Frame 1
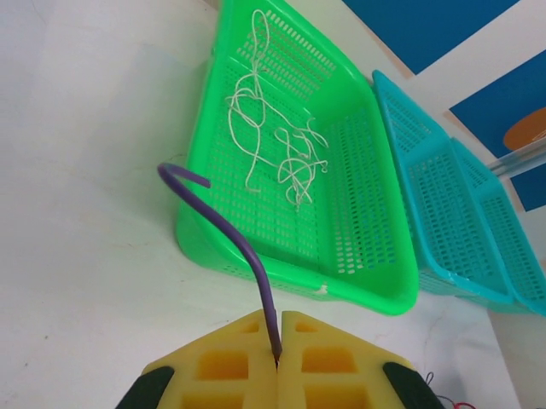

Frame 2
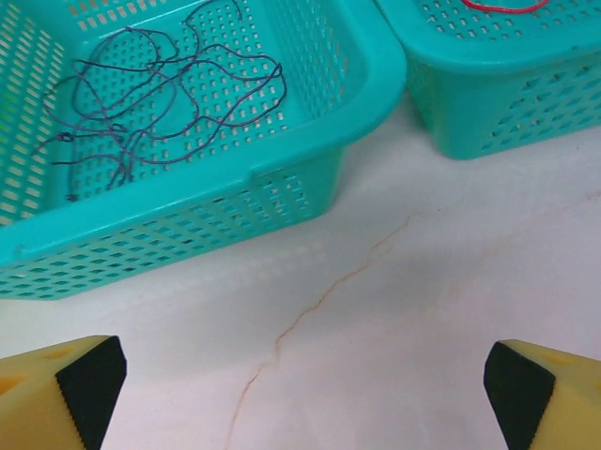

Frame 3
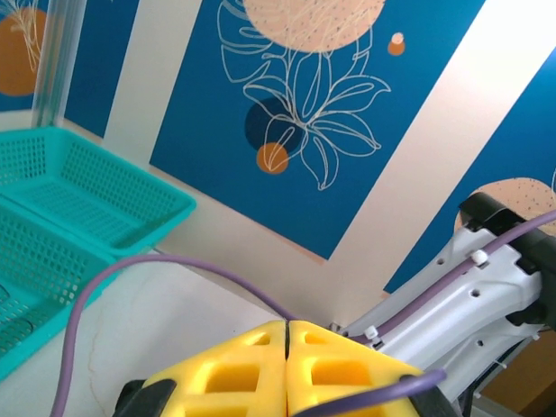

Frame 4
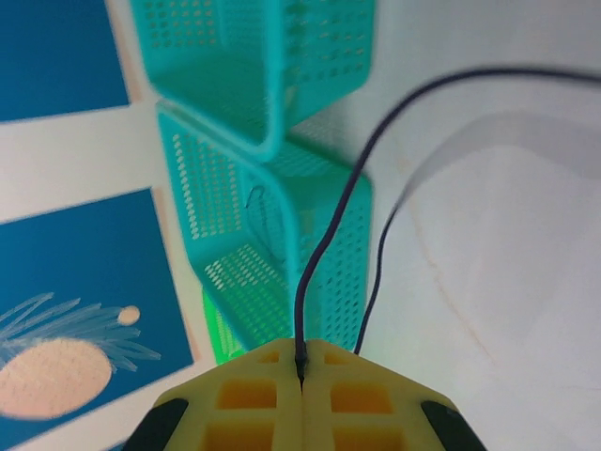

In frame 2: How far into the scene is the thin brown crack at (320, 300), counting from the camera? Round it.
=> 20 centimeters
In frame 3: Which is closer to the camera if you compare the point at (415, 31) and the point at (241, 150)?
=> the point at (415, 31)
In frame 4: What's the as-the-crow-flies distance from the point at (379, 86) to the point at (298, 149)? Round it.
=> 10 centimeters
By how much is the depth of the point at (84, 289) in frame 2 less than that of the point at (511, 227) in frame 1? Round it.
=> 54 centimeters
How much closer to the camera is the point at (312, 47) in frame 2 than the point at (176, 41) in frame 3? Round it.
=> 44 centimeters
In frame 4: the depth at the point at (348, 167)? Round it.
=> 32 centimeters
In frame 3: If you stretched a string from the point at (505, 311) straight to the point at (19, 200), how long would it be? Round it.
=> 59 centimeters
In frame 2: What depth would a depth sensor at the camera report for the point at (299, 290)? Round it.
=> 20 centimeters
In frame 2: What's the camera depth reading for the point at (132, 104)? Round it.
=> 31 centimeters
